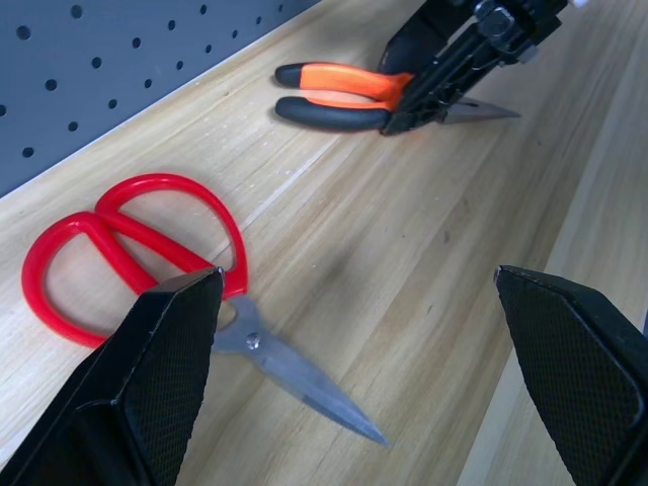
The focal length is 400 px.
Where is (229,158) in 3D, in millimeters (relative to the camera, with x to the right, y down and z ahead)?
(-52, -48, 221)

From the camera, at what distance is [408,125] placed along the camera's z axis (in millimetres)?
245

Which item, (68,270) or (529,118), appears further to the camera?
(529,118)

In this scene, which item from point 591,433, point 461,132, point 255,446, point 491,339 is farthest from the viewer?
point 461,132

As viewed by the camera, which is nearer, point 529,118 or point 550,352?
point 550,352

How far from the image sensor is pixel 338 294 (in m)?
0.188

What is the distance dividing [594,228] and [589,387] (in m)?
0.202

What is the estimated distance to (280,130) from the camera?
23.8cm

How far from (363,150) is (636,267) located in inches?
6.52

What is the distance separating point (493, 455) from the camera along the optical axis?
0.160 m

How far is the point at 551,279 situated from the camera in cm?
8.6

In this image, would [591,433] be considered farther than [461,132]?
No

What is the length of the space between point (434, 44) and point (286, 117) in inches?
4.10

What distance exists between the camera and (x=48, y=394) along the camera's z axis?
0.147 meters

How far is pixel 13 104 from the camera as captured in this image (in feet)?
0.575

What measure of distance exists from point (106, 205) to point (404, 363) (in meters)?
0.155

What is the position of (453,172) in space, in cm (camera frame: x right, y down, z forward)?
(7.7, -4.3, 23.9)

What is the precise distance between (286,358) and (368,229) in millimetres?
82

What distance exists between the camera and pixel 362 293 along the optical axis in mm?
190

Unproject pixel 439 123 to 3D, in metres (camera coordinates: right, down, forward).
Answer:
(0.075, -0.079, 0.258)

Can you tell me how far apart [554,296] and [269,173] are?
0.167m

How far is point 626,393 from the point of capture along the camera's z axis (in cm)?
5.9

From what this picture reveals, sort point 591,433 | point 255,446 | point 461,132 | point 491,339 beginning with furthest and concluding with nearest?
point 461,132, point 491,339, point 255,446, point 591,433
